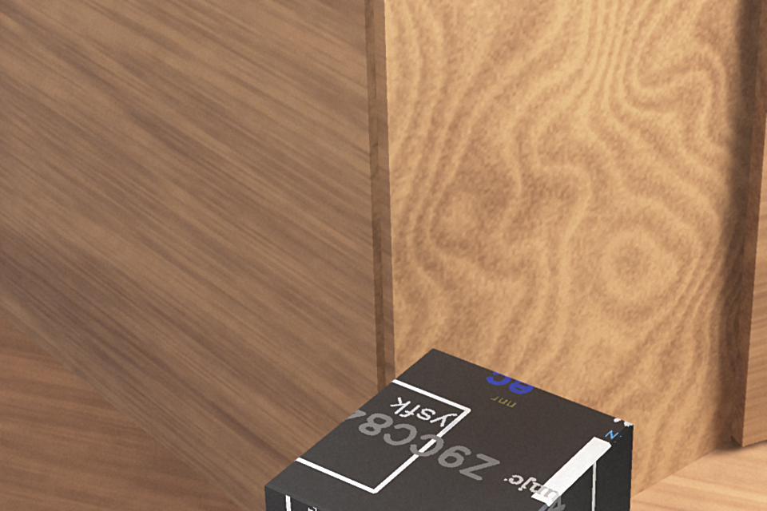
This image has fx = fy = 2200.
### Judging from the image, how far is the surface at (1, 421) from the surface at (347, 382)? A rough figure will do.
About 22cm.

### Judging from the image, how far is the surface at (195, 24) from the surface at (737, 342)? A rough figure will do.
About 26cm.

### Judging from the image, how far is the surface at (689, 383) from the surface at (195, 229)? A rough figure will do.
About 20cm.

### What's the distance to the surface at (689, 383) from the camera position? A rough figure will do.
About 86cm.

